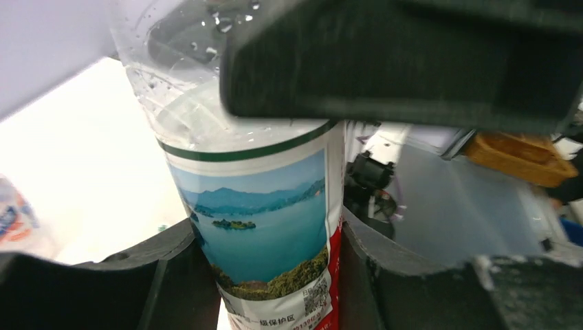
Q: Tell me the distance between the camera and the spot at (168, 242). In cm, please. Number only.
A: 8.7
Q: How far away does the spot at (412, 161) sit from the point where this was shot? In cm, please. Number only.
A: 81.3
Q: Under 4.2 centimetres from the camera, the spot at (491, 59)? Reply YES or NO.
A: NO.
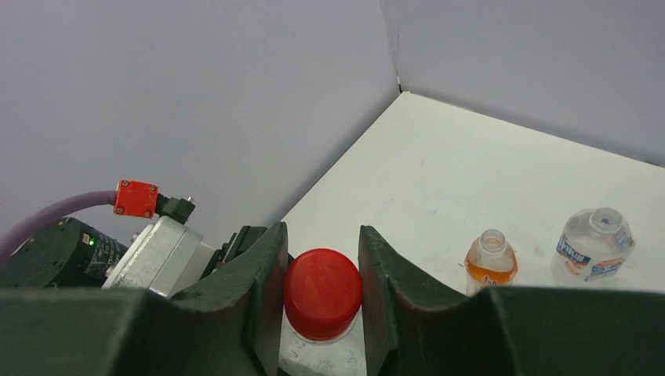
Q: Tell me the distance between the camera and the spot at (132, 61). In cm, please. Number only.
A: 47.8
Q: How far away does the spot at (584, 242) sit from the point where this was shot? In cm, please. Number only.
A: 42.2
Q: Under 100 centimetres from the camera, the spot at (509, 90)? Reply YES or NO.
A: YES.
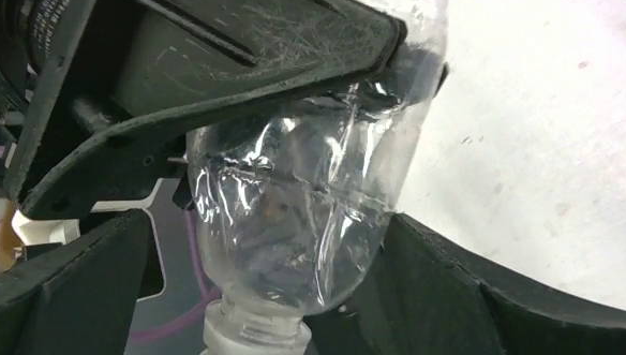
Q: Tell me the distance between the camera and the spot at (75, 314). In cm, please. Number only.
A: 9.0
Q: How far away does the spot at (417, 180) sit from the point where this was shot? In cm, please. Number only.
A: 54.5
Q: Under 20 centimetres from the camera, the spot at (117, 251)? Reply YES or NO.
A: YES.
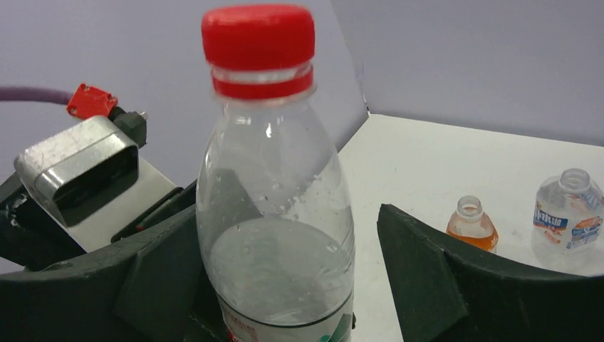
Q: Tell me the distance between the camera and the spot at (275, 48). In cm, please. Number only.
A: 8.4
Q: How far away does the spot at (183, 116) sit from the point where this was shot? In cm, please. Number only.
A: 58.5
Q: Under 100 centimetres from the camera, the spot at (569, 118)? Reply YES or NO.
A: YES.
